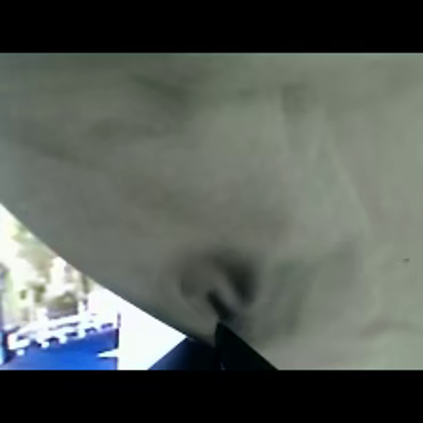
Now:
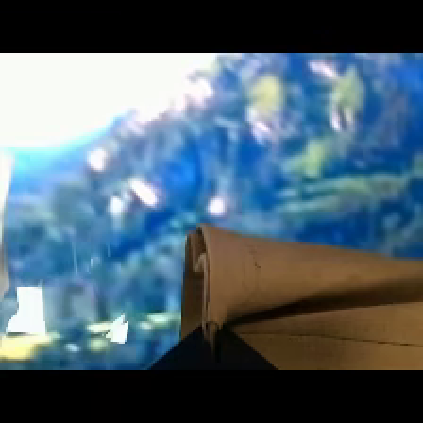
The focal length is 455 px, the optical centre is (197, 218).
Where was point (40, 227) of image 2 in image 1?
out of view
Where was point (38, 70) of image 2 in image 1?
out of view
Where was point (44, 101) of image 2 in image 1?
out of view
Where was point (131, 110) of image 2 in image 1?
out of view
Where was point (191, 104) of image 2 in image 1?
out of view
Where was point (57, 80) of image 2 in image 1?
out of view
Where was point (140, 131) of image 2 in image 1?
out of view
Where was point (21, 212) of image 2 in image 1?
out of view
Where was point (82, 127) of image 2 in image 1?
out of view
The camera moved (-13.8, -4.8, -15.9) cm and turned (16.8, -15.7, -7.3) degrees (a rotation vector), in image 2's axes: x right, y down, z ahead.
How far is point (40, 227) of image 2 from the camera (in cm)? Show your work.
Match in image 1: out of view, so can't triangulate
Depth by eye ≈ 25.7 cm
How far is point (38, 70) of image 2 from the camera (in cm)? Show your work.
Match in image 1: out of view, so can't triangulate
Depth by eye ≈ 24.6 cm
